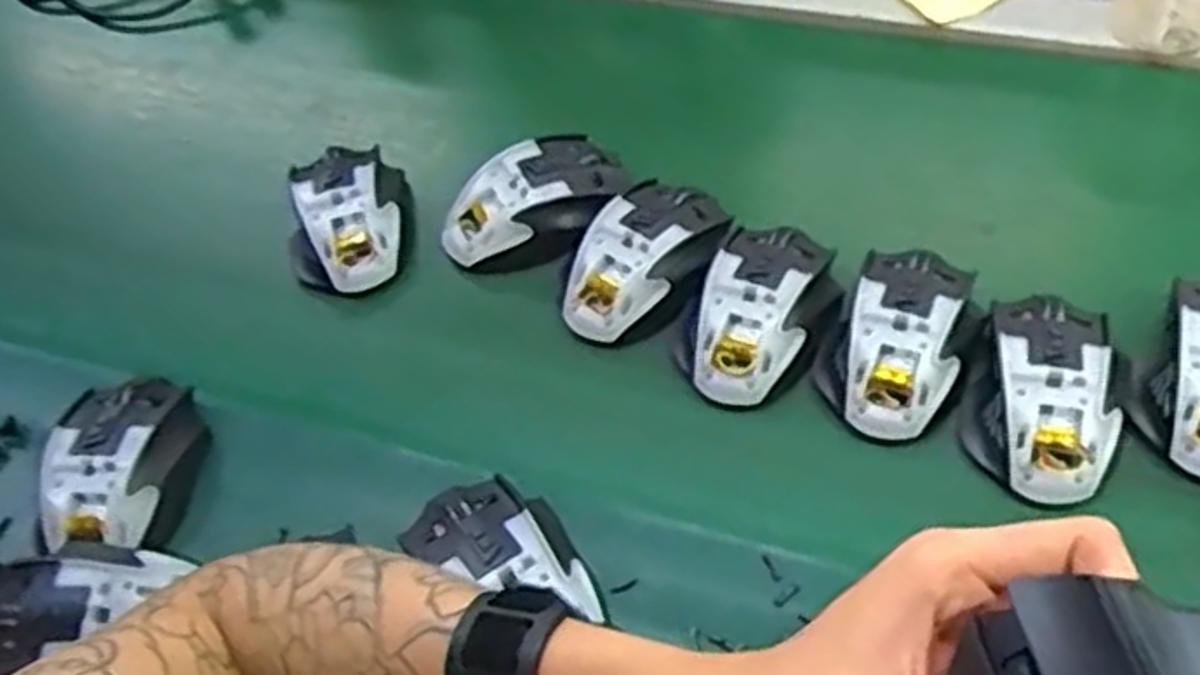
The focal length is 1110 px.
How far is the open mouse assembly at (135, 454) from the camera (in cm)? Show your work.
Edges: (129, 379), (128, 547)
Real size ≈ 8.9 cm
Size in the image = √((129 − 128)² + (547 − 379)²) = 168 px
Distance = focal length × real size ÷ size in the image = 1110 × 8.9 ÷ 168 = 58.8 cm
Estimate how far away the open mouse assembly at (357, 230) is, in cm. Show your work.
Edges: (348, 148), (348, 296)
Real size ≈ 9.3 cm
Size in the image = 296 − 148 = 148 px
Distance = focal length × real size ÷ size in the image = 1110 × 9.3 ÷ 148 = 69.8 cm
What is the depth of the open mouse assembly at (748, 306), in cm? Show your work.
Edges: (802, 231), (710, 403)
Real size ≈ 10.7 cm
Size in the image = √((802 − 710)² + (403 − 231)²) = 195 px
Distance = focal length × real size ÷ size in the image = 1110 × 10.7 ÷ 195 = 60.9 cm
